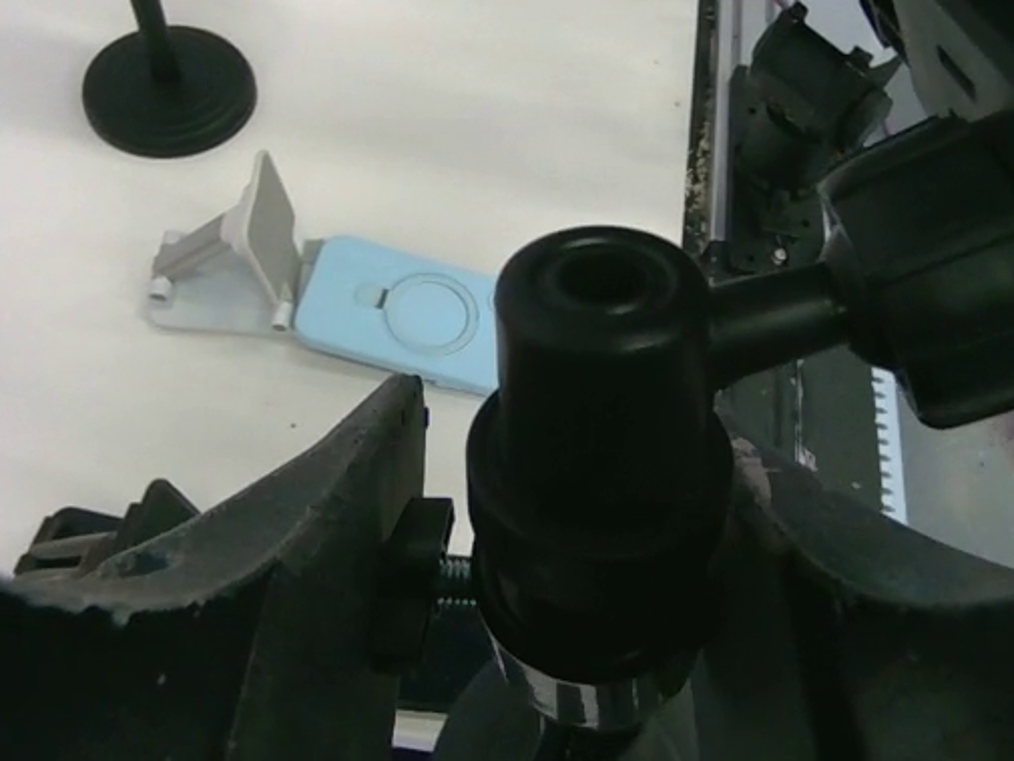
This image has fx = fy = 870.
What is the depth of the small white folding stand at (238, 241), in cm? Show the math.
Real span ≈ 7.8 cm
Opposite edges: (164, 238), (301, 244)
Apparent span = √((301 - 164)² + (244 - 238)²) = 137 px
Distance from the camera = focal length · real span / apparent span = 870 · 7.8 / 137 = 49.5 cm
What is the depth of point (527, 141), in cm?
62.8
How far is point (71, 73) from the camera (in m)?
0.597
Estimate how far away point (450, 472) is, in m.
0.489
